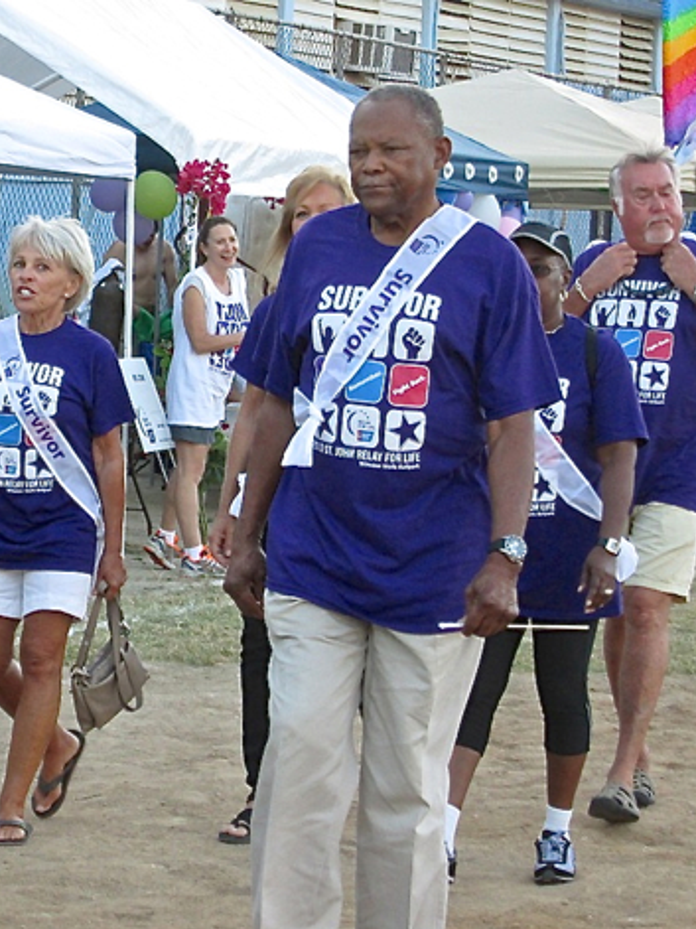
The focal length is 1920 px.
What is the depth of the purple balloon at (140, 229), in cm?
1427.0
